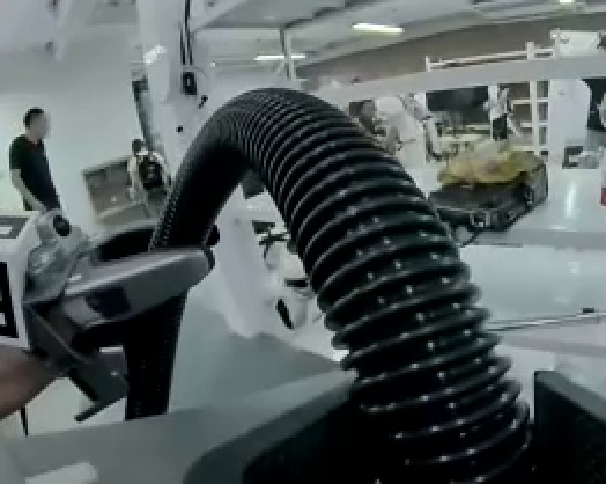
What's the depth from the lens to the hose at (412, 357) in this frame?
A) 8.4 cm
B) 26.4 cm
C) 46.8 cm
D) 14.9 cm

A) 8.4 cm

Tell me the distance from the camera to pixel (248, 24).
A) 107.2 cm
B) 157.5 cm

B) 157.5 cm

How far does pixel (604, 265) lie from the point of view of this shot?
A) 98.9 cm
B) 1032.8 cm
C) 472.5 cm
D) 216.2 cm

A) 98.9 cm

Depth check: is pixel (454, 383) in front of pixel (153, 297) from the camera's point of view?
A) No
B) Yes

B) Yes

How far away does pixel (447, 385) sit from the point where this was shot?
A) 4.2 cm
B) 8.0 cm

B) 8.0 cm

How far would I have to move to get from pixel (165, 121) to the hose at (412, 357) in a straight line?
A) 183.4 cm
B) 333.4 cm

A) 183.4 cm

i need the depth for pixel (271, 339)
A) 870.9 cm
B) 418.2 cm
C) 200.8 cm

C) 200.8 cm

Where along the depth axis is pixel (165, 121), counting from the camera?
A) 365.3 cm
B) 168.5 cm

B) 168.5 cm

